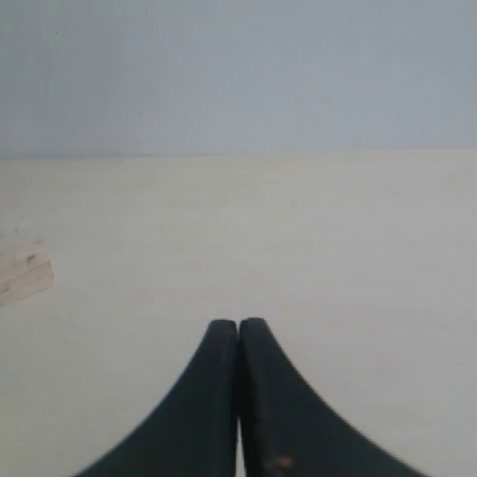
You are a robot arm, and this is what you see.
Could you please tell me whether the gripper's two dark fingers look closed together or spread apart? Closed together
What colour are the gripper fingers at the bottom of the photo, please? Dark grey, almost black
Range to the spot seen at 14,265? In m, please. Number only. 0.422
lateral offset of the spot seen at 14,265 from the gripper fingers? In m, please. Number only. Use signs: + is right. -0.184
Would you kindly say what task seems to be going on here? The gripper is above a mostly bare, pale surface, perhaps about to reach for the light wooden-looking object at the left edge, though the task isn't clear.
